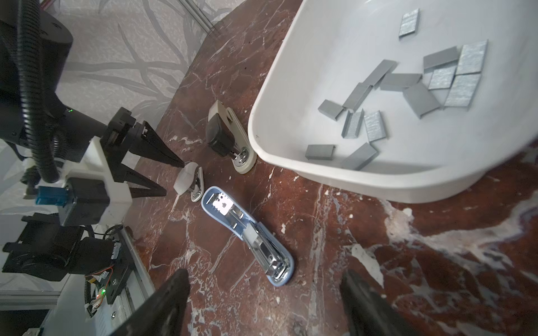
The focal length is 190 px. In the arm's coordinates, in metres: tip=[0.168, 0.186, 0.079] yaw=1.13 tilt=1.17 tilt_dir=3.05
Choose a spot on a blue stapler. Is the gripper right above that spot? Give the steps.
Blue stapler: at (247, 235)
Where the gripper would land: (322, 284)
Error right in the image ≈ -0.063 m
Error up in the image ≈ 0.041 m
Image right, in the arm's axes = (cos(yaw), sin(yaw)) = (cos(1.13), sin(1.13)) = (0.427, 0.904)
Image up, in the arm's axes = (-sin(yaw), cos(yaw)) = (-0.904, 0.427)
Move = error right × image right + error up × image up = -0.063 × (0.427, 0.904) + 0.041 × (-0.904, 0.427) = (-0.064, -0.039) m
Goal = tip + move = (0.168, 0.186) + (-0.064, -0.039) = (0.104, 0.147) m
Length of the move = √((-0.064)² + (-0.039)²) = 0.075 m
Lined up (within 0.02 m)? 0.075 ≥ 0.02, so no
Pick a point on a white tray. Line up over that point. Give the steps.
White tray: at (262, 116)
Where the gripper would land: (322, 284)
Error right in the image ≈ -0.008 m
Error up in the image ≈ 0.125 m
Image right, in the arm's axes = (cos(yaw), sin(yaw)) = (cos(1.13), sin(1.13)) = (0.427, 0.904)
Image up, in the arm's axes = (-sin(yaw), cos(yaw)) = (-0.904, 0.427)
Move = error right × image right + error up × image up = -0.008 × (0.427, 0.904) + 0.125 × (-0.904, 0.427) = (-0.116, 0.046) m
Goal = tip + move = (0.168, 0.186) + (-0.116, 0.046) = (0.052, 0.232) m
Length of the move = √((-0.116)² + 0.046²) = 0.125 m
Lined up before moving (within 0.02 m)? 0.125 ≥ 0.02, so no
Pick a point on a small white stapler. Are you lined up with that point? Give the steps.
Small white stapler: at (186, 177)
Where the gripper would land: (322, 284)
Error right in the image ≈ -0.175 m
Error up in the image ≈ 0.139 m
Image right, in the arm's axes = (cos(yaw), sin(yaw)) = (cos(1.13), sin(1.13)) = (0.427, 0.904)
Image up, in the arm's axes = (-sin(yaw), cos(yaw)) = (-0.904, 0.427)
Move = error right × image right + error up × image up = -0.175 × (0.427, 0.904) + 0.139 × (-0.904, 0.427) = (-0.200, -0.099) m
Goal = tip + move = (0.168, 0.186) + (-0.200, -0.099) = (-0.032, 0.087) m
Length of the move = √((-0.200)² + (-0.099)²) = 0.223 m
Lined up (within 0.02 m)? 0.223 ≥ 0.02, so no
